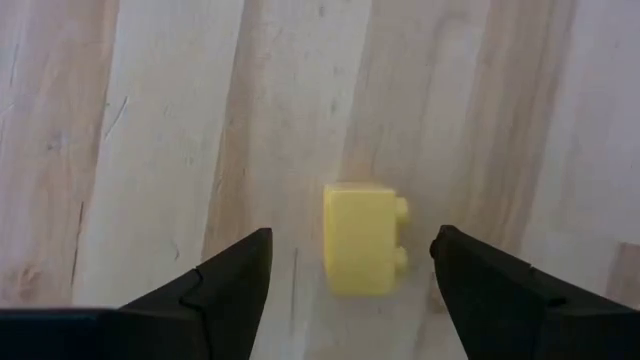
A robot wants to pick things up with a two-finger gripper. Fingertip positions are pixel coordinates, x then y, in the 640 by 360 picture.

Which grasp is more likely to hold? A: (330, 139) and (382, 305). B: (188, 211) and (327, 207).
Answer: A

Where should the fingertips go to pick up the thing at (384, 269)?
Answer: [[290, 226], [423, 226]]

